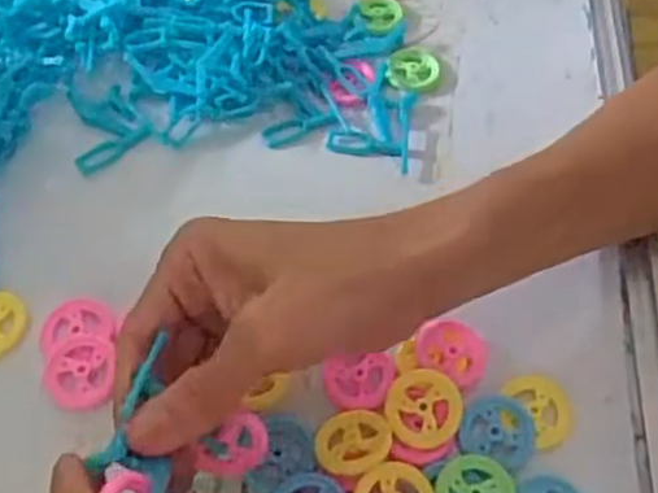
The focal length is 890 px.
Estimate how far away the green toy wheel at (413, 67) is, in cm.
47.5
